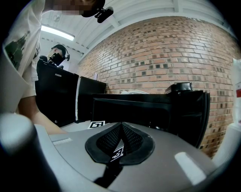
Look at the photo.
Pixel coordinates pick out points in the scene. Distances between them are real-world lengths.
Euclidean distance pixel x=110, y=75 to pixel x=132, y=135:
77.6 cm
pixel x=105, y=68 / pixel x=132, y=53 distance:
46.4 cm
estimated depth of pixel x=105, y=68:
84.4 cm
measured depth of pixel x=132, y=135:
7.8 cm
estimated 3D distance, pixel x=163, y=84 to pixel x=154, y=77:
10.3 cm
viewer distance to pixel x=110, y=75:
76.2 cm
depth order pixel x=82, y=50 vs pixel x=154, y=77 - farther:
pixel x=82, y=50
